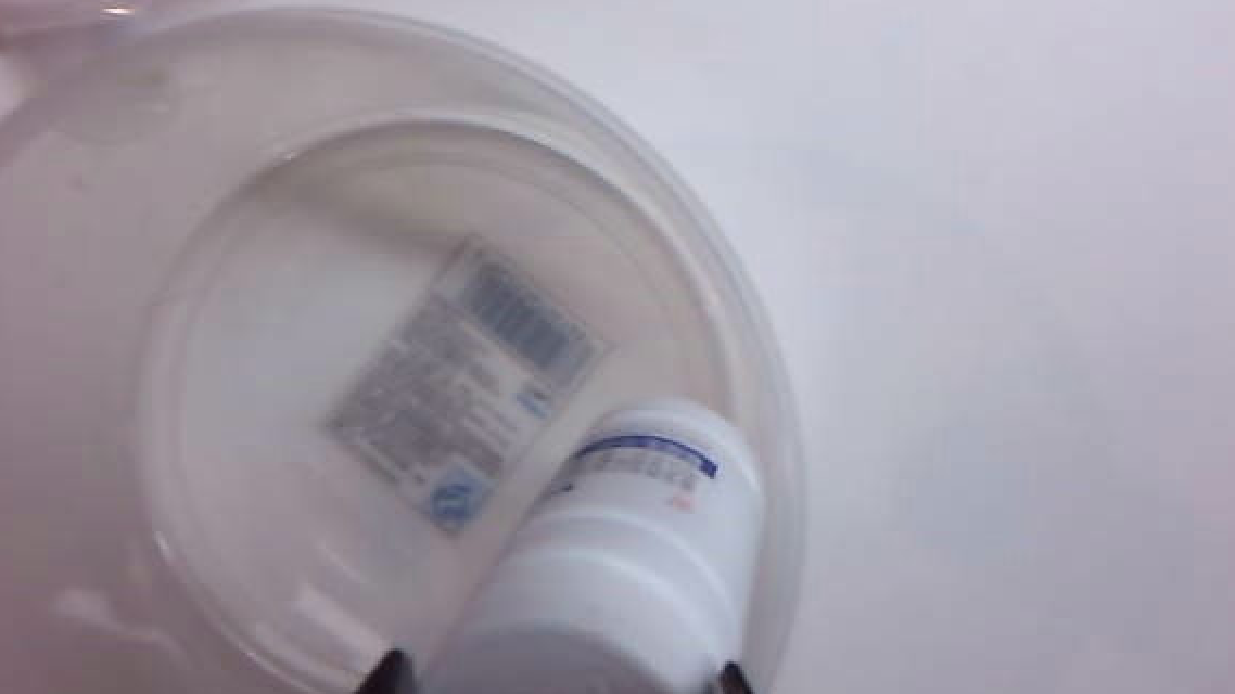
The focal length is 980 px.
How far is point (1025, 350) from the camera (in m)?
0.226
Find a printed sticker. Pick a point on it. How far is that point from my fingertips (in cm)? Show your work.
Where the fingertips would meet: at (558, 669), depth ≈ 9.6 cm
Printed sticker: at (467, 382), depth ≈ 23.1 cm
Forward = object depth − fingertip depth = 23.1 − 9.6 = 13.5 cm
Right of the fingertips ≈ -3.4 cm
Down from the fingertips ≈ -1.4 cm
Distance = √(forward² + right² + down²) = √(13.5² + (-3.4)² + (-1.4)²) = 14.0 cm
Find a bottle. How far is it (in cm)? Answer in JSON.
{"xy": [619, 582], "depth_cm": 10.8}
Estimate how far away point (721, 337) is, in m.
0.228
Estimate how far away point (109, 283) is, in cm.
23.6
